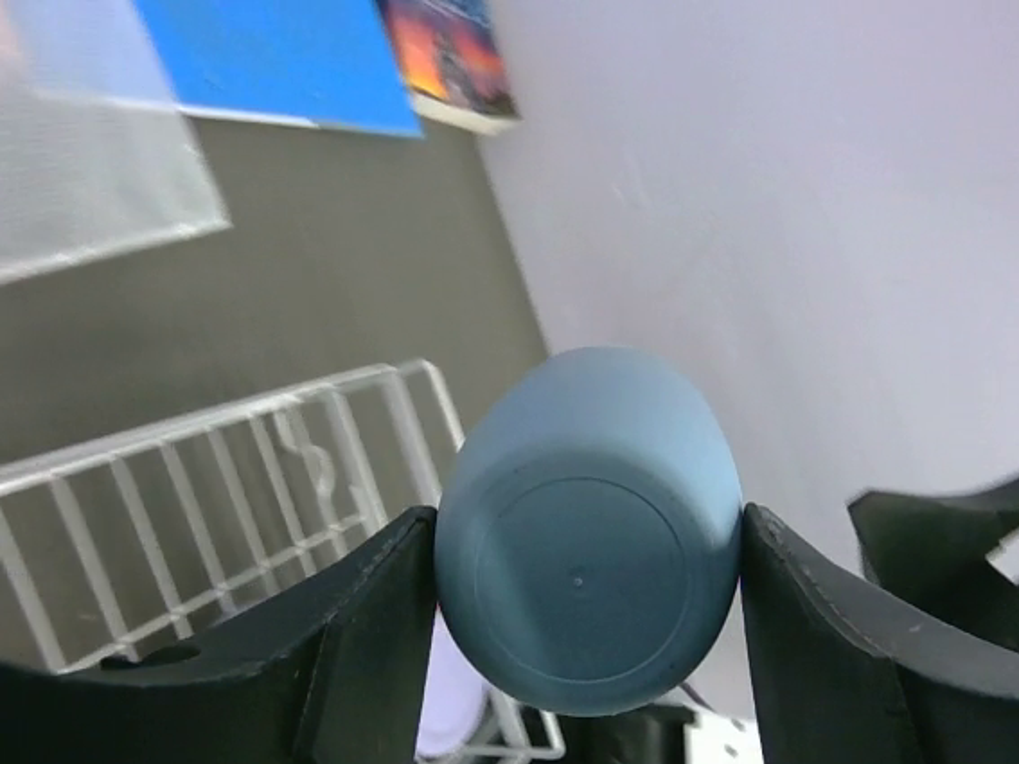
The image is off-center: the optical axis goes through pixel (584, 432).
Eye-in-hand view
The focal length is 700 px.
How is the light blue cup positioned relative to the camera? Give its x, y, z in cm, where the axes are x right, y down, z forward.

(0.2, 1.2, 11.8)

